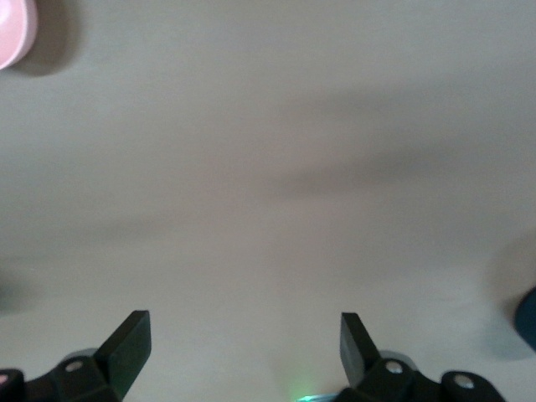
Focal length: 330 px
You point straight at the pink bowl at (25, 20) after moving 233 mm left and 222 mm up.
The axial distance from the jaws to the pink bowl is 189 mm.
